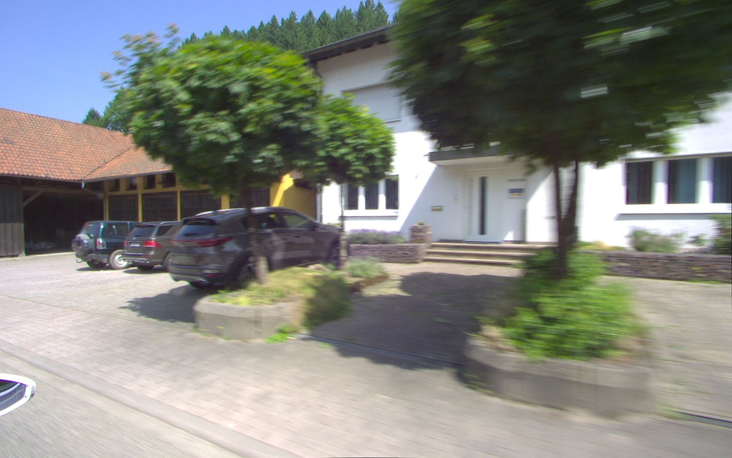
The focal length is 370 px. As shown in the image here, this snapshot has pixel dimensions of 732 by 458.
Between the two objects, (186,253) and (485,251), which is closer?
(186,253)

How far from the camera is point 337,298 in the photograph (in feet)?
18.8

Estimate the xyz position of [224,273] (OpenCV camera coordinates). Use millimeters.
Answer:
(-2597, 666, 6848)

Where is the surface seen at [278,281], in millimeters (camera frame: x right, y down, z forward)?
(-1340, 666, 5697)

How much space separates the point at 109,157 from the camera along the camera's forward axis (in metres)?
26.2

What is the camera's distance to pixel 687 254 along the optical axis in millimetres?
7990

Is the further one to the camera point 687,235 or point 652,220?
point 652,220

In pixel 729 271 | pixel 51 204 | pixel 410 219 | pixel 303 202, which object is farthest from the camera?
pixel 51 204

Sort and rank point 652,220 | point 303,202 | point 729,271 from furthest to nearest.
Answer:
point 303,202 → point 652,220 → point 729,271

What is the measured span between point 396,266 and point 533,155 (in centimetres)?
504

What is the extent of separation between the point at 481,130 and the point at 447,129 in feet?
1.84

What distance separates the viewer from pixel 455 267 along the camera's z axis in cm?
917

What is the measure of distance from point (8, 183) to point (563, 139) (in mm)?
28204

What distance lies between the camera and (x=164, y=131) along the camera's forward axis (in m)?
4.46

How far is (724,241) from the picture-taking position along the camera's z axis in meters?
7.21

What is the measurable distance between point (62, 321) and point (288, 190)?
1191 centimetres

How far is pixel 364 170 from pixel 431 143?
283cm

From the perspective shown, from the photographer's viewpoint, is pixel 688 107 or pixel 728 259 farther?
pixel 728 259

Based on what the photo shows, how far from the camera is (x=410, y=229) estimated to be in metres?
10.5

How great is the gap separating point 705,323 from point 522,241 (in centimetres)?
549

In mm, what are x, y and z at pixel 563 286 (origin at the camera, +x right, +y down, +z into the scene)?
(1742, 433, 3310)

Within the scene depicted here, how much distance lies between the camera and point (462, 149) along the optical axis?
162 inches

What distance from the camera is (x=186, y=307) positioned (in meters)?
6.67
